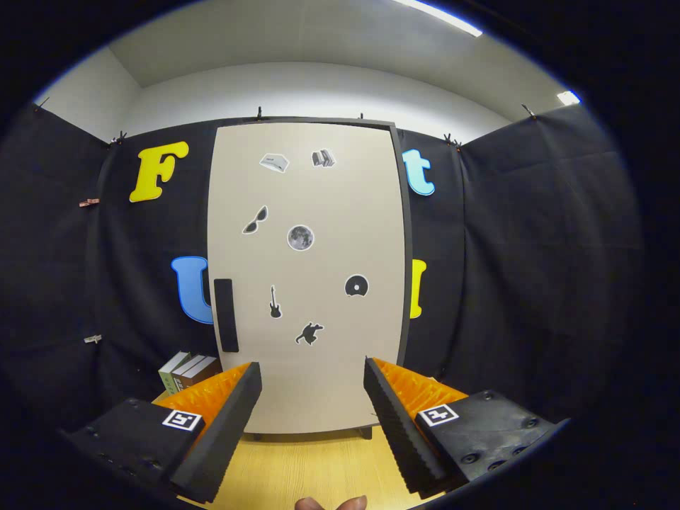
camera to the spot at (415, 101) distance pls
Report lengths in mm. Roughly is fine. 1153 mm
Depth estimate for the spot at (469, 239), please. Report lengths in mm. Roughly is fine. 1236 mm
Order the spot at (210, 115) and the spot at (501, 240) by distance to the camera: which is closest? The spot at (210, 115)
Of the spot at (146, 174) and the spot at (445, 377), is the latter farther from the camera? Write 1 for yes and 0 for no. 1
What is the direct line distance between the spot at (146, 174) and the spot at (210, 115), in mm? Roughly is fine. 476 mm
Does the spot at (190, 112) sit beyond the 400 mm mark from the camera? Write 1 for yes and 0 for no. 1
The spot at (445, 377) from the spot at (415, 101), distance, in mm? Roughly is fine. 2130 mm
